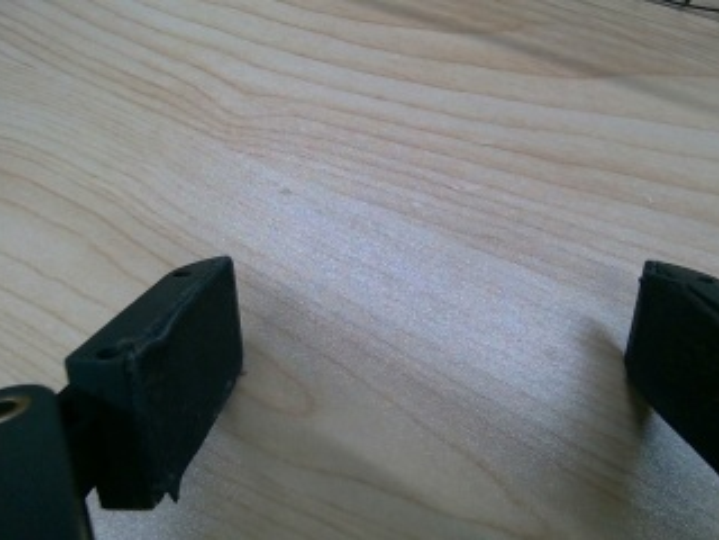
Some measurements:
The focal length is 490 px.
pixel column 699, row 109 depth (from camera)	5.0 inches
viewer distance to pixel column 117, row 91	5.6 inches
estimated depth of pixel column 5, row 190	5.0 inches
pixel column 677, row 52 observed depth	5.4 inches
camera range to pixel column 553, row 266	4.3 inches
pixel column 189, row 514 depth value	3.6 inches
